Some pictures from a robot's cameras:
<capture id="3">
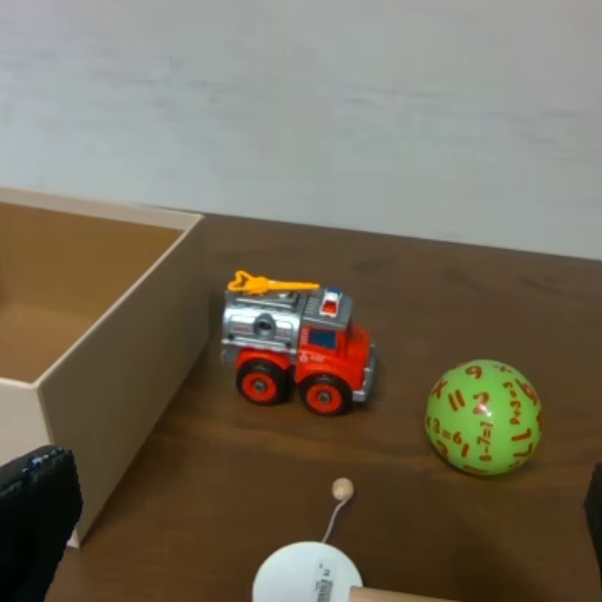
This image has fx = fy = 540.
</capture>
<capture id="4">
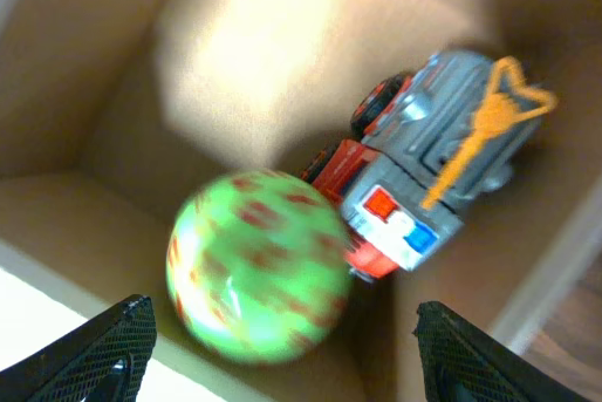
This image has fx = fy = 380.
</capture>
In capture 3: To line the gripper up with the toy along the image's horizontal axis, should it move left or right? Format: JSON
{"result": "right"}

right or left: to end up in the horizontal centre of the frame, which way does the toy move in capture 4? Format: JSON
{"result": "left"}

